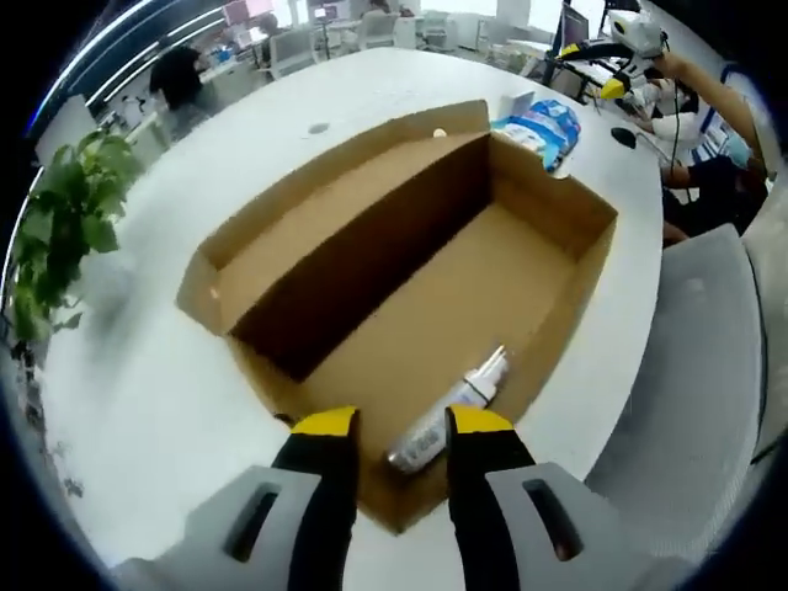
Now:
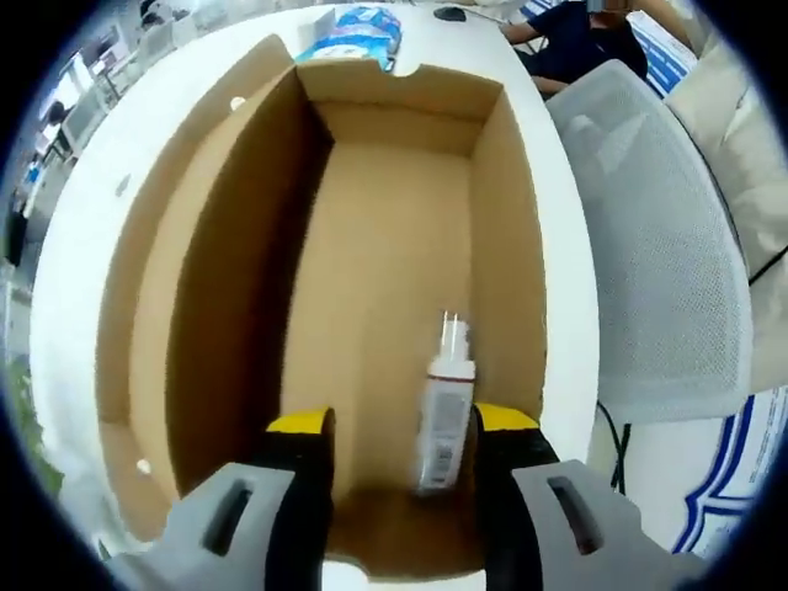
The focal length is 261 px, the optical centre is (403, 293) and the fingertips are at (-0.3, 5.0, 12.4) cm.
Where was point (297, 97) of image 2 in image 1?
[479, 156]
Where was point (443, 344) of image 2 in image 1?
[485, 366]
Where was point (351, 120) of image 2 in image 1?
[509, 192]
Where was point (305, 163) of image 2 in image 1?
[464, 205]
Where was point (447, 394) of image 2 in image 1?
[466, 399]
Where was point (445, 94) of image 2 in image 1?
[577, 204]
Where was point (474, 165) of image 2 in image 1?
[576, 269]
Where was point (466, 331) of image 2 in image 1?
[503, 369]
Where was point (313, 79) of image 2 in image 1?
[496, 149]
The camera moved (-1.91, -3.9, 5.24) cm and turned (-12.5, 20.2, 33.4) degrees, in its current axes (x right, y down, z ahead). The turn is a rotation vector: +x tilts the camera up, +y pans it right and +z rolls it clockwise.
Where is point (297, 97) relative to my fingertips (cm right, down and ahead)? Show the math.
Match in image 1: (479, 156)
Lens distortion: too large to triangulate
Depth ≈ 14.0 cm
Right of the camera ≈ -7.8 cm
Down from the camera ≈ -14.4 cm
From the fingertips = (right, down, depth) - fingertips = (-7.8, -14.4, 14.0) - (-0.3, 5.0, 12.4) = (-7.5, -19.4, 1.6) cm
Between the fingers? no
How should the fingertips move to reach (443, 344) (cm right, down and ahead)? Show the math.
Match in image 1: (485, 366)
Lens distortion: small
With the camera's turn undone = (485, 366) rotated by (12.5, -20.2, -33.4) degrees = (403, 280)
Shift in y = 280 - 344 = -64 px
Pixels from centre = 280 - 293 = -13 px
Depth = (focal length * move down - pixels from centre * move ahead) / shift = (261 * (-3.9) - (-13) * 5.24) / (-64) = (-1017.9 - (-68.12)) / (-64) = -949.78 / (-64) = 14.8 cm
Right of the camera = (x - centre x) * depth / focal length = (443 - 403) * 14.8 / 261 = 2.3 cm
Down from the camera = (y - centre y) * depth / focal length = (344 - 293) * 14.8 / 261 = 2.9 cm
From the fingertips = (right, down, depth) - fingertips = (2.3, 2.9, 14.8) - (-0.3, 5.0, 12.4) = (2.6, -2.1, 2.4) cm
Between the fingers? no
